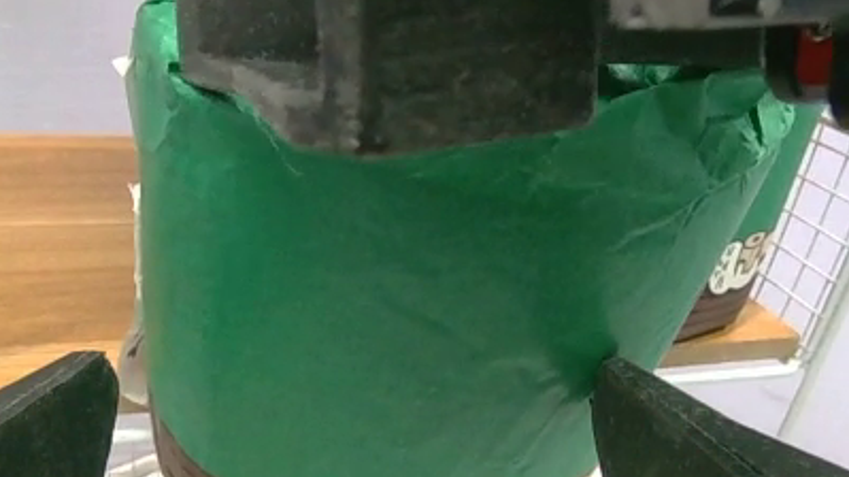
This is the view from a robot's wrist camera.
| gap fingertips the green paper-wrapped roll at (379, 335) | 1.0 inches |
